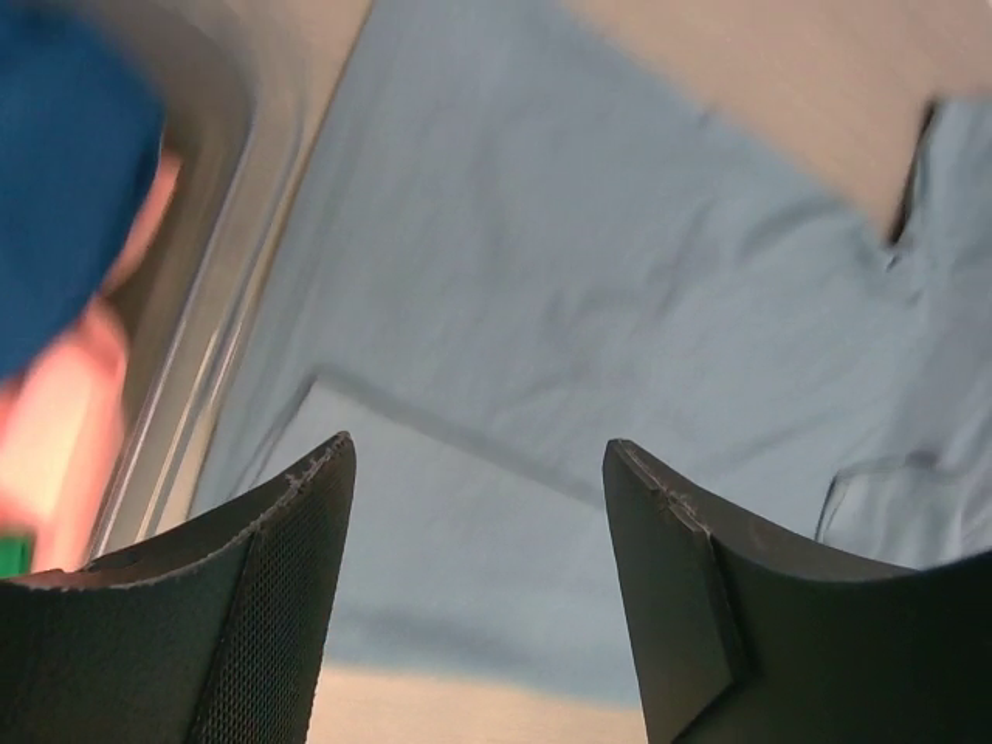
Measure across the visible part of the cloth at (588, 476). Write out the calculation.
True span ≈ 35.4 cm
Endpoints: (539, 685), (679, 93)
Apparent span = √((679 − 539)² + (685 − 93)²) = 608 px
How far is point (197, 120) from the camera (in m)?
0.250
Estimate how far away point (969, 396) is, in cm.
48.1
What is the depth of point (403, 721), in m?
0.340
